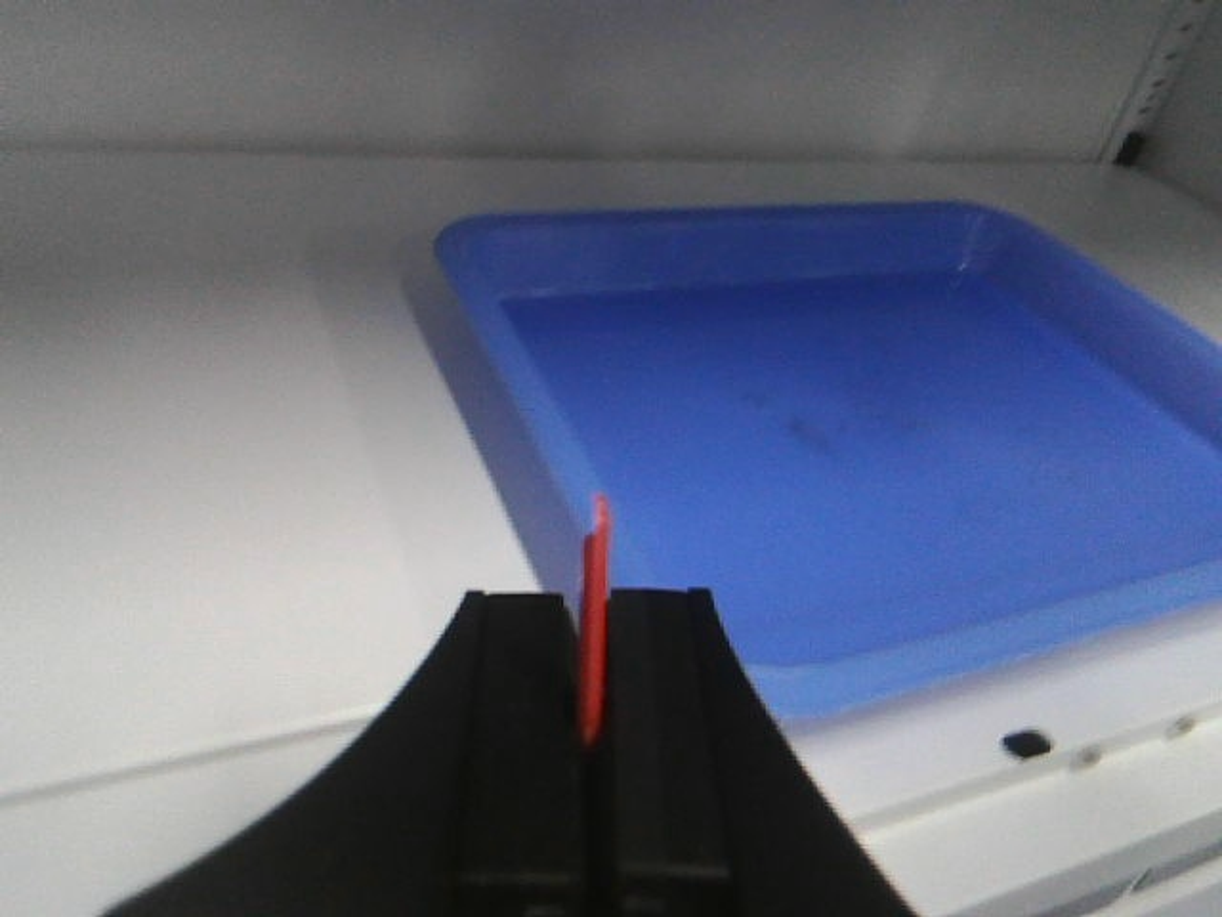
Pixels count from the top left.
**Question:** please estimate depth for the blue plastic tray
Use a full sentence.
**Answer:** Relative to the camera, the blue plastic tray sits at a depth of 37.0 cm.

